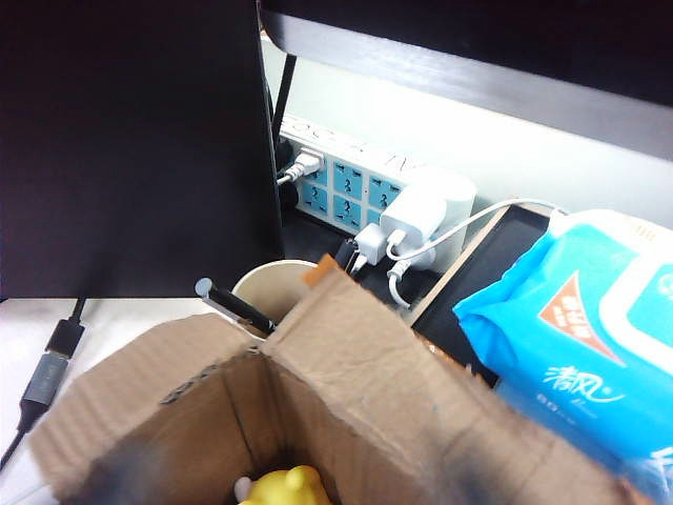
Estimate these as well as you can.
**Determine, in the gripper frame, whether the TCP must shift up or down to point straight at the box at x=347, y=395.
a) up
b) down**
b

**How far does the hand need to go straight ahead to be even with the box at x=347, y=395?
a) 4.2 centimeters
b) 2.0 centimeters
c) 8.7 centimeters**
c

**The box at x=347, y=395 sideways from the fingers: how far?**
Right: 0.9 centimeters

